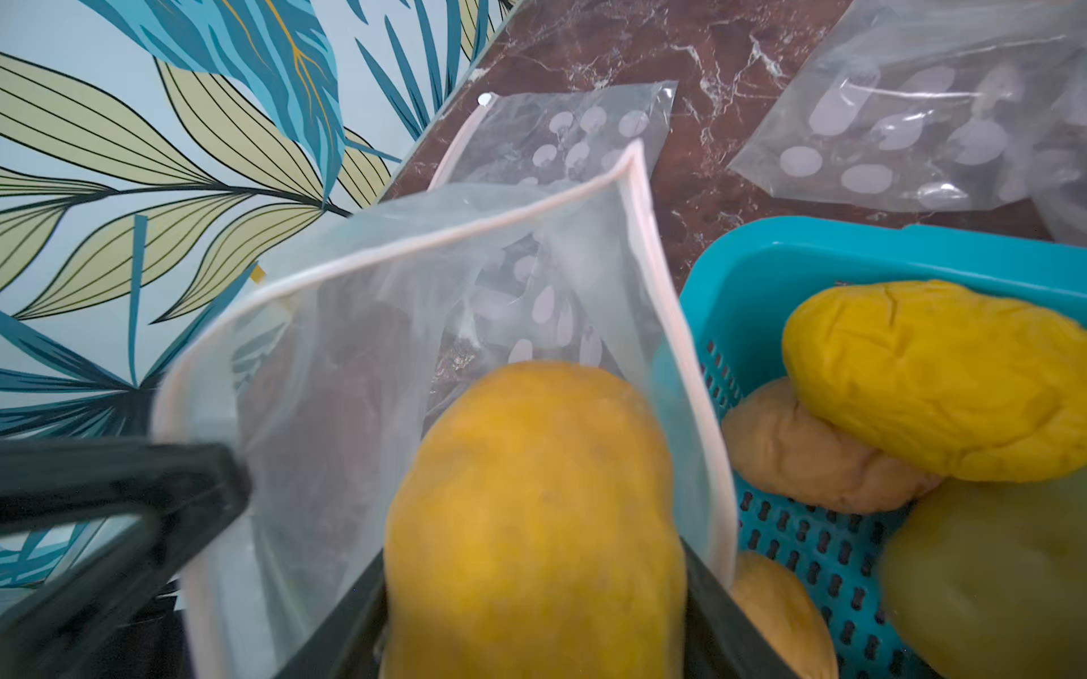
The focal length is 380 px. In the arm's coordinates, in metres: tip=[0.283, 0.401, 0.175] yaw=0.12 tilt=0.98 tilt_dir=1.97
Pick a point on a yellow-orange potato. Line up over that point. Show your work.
Yellow-orange potato: at (530, 500)
Spot straight below the gripper: (536, 552)
Gap right in the picture ~ 0.011 m
Gap up in the picture ~ 0.009 m
Picture right, in the arm's axes = (cos(yaw), sin(yaw)) = (cos(0.12), sin(0.12)) = (0.993, 0.120)
Picture up, in the arm's axes = (-sin(yaw), cos(yaw)) = (-0.120, 0.993)
Move = gap right * picture right + gap up * picture up = 0.011 * (0.993, 0.120) + 0.009 * (-0.120, 0.993) = (0.010, 0.010) m
New position = tip + move = (0.283, 0.401) + (0.010, 0.010) = (0.293, 0.411) m
Length of the move = sqrt(0.010**2 + 0.010**2) = 0.014 m
Lined up before the move (within 0.02 m)? 0.014 < 0.02, so yes
